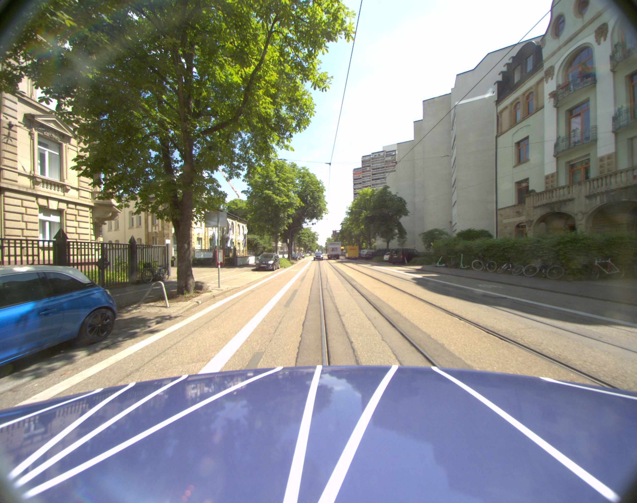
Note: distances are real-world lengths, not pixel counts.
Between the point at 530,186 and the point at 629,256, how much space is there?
10858 mm

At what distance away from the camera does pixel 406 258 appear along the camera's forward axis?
87.3ft

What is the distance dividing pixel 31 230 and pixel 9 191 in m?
1.98

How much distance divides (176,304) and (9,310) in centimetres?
430

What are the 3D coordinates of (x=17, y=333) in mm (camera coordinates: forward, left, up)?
(3025, 4084, -1069)

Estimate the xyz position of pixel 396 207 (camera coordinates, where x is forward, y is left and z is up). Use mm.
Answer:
(33022, -11381, 6893)

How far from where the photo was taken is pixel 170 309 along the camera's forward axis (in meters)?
6.89

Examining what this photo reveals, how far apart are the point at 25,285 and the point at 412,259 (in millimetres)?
26560

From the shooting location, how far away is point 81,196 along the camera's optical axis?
13843 mm

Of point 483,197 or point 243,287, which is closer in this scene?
point 243,287

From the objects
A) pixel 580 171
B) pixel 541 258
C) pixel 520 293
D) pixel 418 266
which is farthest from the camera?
pixel 418 266

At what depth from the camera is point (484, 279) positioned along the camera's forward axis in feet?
39.8

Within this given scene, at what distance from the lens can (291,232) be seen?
3818 cm

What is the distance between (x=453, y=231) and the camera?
33.0 metres

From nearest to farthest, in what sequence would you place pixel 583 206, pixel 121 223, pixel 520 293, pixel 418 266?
pixel 520 293
pixel 583 206
pixel 418 266
pixel 121 223

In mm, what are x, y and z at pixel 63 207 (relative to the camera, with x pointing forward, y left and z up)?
(12798, 14692, 2647)

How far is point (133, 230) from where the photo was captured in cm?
2812

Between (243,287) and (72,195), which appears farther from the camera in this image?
(72,195)

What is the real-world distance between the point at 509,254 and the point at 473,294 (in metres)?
7.08

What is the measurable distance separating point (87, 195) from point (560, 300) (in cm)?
2418

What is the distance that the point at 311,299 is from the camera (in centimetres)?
785

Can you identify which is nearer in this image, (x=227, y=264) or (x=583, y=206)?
(x=583, y=206)

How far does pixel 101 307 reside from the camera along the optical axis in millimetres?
4236
